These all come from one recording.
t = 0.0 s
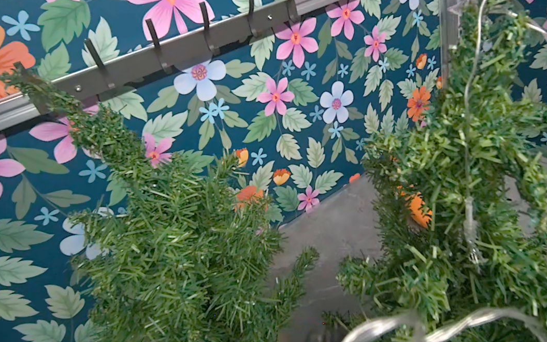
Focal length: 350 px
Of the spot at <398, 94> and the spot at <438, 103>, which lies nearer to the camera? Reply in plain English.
That would be the spot at <438, 103>.
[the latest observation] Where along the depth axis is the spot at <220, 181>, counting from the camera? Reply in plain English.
The spot at <220, 181> sits about 340 mm away.
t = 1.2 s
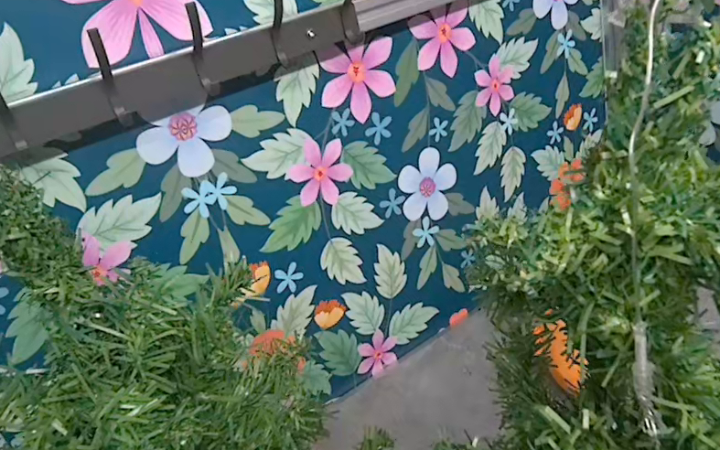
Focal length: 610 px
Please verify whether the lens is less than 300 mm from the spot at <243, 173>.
no
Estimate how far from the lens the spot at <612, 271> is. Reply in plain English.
Around 206 mm.
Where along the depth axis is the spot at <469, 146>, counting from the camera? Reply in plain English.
782 mm.
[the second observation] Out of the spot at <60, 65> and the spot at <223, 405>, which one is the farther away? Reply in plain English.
I think the spot at <60, 65>.
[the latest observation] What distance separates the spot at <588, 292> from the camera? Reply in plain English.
207 mm from the camera.
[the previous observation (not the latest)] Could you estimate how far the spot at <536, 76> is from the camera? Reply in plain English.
The depth is 653 mm.
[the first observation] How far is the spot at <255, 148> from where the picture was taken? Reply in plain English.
The camera is 695 mm from the spot at <255, 148>.
